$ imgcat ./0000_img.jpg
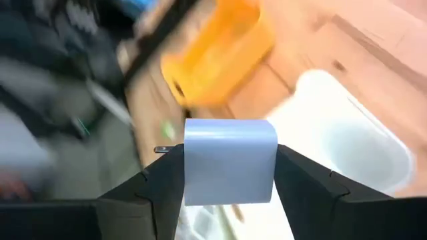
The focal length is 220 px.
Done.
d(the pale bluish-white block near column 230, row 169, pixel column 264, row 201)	25 millimetres
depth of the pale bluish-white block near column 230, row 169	102 millimetres
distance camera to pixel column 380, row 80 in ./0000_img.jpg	264 millimetres
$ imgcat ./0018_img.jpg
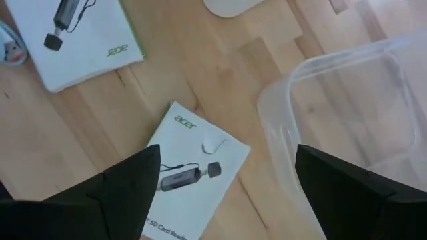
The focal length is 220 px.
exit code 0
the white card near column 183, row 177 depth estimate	196 millimetres
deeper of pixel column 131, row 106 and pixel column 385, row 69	pixel column 385, row 69
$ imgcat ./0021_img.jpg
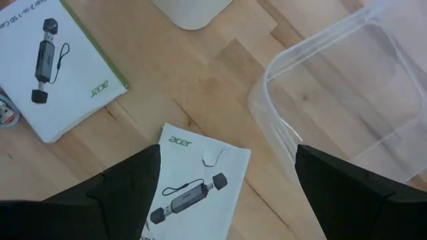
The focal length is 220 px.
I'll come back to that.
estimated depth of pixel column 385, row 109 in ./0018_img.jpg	242 millimetres
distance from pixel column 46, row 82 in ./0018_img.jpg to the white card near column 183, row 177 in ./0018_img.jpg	141 millimetres
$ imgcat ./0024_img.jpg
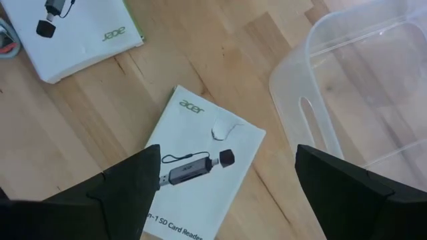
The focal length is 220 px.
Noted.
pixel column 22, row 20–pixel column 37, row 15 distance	12 millimetres
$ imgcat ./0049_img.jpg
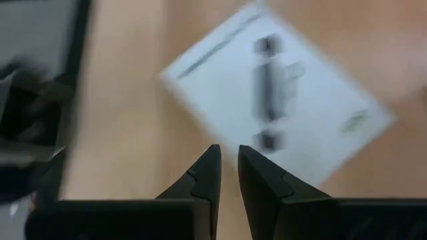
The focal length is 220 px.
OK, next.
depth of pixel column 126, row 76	163 millimetres
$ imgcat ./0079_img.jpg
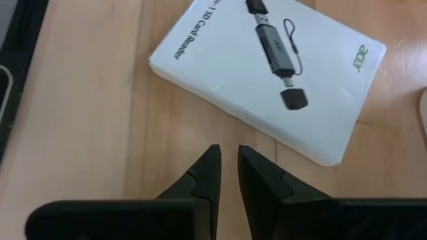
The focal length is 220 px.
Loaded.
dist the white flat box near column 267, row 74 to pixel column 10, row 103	144 millimetres
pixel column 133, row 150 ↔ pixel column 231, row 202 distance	60 millimetres
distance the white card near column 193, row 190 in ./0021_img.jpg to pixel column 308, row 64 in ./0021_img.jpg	170 millimetres
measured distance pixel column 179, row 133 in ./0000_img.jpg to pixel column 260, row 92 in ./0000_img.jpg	201 millimetres
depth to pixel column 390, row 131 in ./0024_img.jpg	212 millimetres
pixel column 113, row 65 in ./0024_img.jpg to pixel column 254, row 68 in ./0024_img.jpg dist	124 millimetres
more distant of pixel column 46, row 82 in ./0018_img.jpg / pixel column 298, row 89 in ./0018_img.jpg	pixel column 298, row 89 in ./0018_img.jpg
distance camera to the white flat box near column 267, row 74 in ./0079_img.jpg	118 millimetres
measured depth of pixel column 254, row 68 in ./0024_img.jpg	200 millimetres
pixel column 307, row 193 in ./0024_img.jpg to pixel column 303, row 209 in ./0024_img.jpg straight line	123 millimetres
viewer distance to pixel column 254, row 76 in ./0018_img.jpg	220 millimetres
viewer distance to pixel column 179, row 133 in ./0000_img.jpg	476 millimetres
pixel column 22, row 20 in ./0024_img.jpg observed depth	167 millimetres
